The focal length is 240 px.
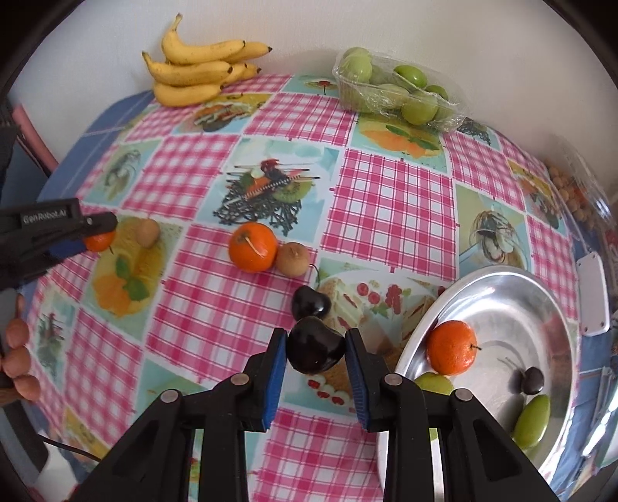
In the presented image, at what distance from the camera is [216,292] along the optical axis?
0.18 m

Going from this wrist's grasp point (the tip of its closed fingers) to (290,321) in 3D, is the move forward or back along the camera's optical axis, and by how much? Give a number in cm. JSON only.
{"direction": "forward", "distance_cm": 4.3}

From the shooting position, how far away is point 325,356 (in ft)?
0.35

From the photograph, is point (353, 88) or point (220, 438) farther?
point (353, 88)

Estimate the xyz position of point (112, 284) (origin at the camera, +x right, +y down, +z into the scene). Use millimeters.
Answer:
(-206, 12, 180)

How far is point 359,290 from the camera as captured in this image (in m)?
0.18

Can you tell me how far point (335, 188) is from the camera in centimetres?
21.2

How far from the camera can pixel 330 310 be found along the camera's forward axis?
0.575 feet

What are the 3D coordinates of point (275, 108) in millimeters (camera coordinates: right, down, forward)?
(-51, -221, 263)

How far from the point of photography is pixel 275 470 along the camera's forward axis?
130mm

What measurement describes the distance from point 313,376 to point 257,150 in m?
0.23

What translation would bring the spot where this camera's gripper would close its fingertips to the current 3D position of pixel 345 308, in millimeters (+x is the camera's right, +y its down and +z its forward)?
(23, -9, 46)

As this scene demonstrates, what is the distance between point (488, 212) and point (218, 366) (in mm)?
305

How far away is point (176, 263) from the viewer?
188 millimetres

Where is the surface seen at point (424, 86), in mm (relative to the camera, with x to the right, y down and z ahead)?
(155, -259, 228)

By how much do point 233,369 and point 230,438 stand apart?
11.7 cm

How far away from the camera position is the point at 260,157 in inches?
8.95

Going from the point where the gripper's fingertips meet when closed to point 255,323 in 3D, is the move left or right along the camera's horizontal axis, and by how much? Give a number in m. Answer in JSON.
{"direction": "left", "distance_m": 0.044}

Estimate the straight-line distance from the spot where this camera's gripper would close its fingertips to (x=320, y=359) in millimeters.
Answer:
22

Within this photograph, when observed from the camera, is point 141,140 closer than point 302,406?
No

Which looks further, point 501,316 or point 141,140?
point 141,140

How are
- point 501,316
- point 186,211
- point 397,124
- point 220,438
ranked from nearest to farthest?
1. point 220,438
2. point 501,316
3. point 186,211
4. point 397,124

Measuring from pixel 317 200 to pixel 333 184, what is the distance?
0.02 metres

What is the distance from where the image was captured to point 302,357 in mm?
109

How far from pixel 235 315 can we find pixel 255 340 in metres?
0.03

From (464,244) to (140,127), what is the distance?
50.8 cm

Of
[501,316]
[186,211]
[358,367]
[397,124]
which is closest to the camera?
[358,367]
